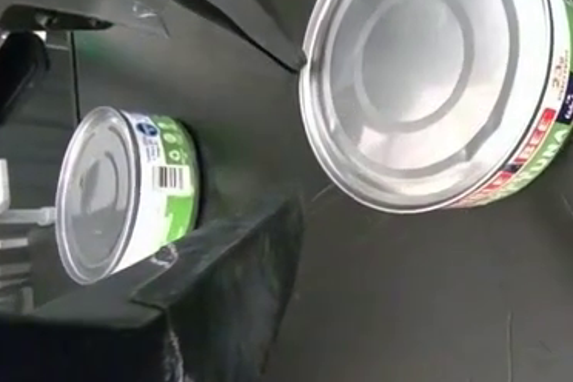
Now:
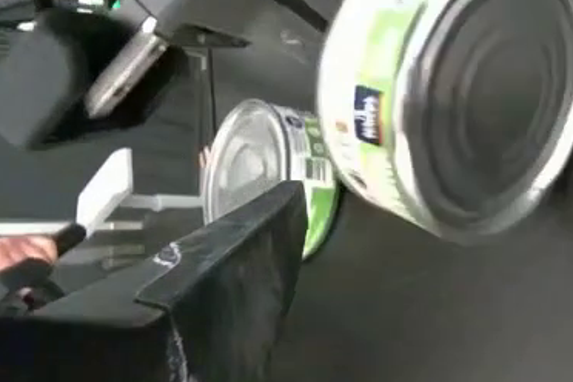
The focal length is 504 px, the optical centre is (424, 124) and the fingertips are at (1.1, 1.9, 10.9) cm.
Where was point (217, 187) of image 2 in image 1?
[71, 201]
